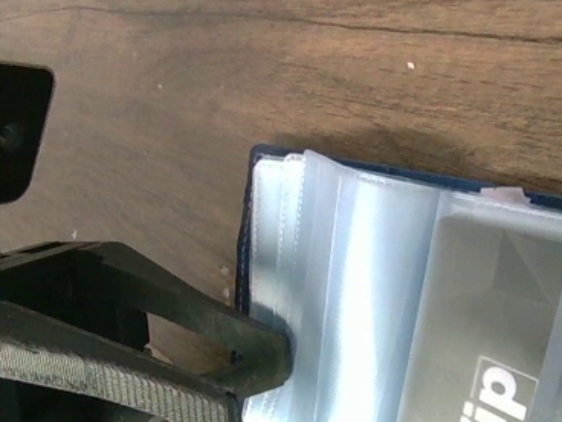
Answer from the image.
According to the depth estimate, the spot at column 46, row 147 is 0.366 m from the camera.
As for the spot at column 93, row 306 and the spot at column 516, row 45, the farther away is the spot at column 93, row 306.
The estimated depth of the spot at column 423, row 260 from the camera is 0.138 m.
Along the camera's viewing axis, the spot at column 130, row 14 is 0.292 m out.
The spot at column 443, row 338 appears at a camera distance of 0.132 m.
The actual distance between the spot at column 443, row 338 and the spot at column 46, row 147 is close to 0.299 m.
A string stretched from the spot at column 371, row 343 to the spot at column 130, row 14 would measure 0.212 m.
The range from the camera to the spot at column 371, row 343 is 0.146 m.
